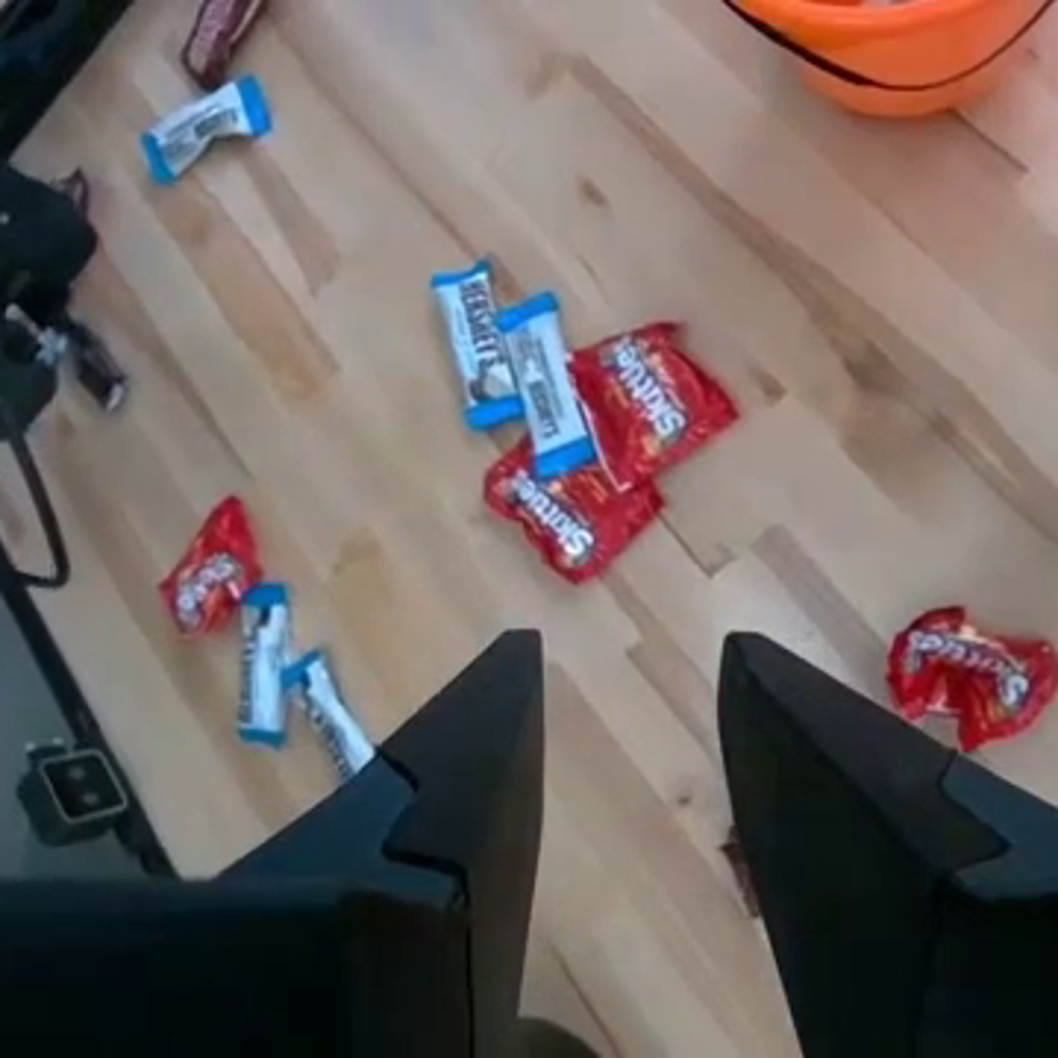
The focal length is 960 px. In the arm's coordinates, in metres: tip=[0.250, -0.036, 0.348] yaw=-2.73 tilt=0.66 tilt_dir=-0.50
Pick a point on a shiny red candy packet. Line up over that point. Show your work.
Shiny red candy packet: pixel (977, 677)
Going straight down, the gripper lands at: (923, 665)
Error right in the image ≈ 0.021 m
Error up in the image ≈ -0.005 m
Image right, in the arm's axes = (cos(yaw), sin(yaw)) = (cos(-2.73), sin(-2.73)) = (-0.916, -0.400)
Image up, in the arm's axes = (-sin(yaw), cos(yaw)) = (0.400, -0.916)
Move = error right × image right + error up × image up = 0.021 × (-0.916, -0.400) + (-0.005) × (0.400, -0.916) = (-0.021, -0.004) m
New position = tip + move = (0.250, -0.036) + (-0.021, -0.004) = (0.229, -0.040) m
Distance to move = √((-0.021)² + (-0.004)²) = 0.021 m
Already lined up (within 0.02 m)? 0.021 ≥ 0.02, so no
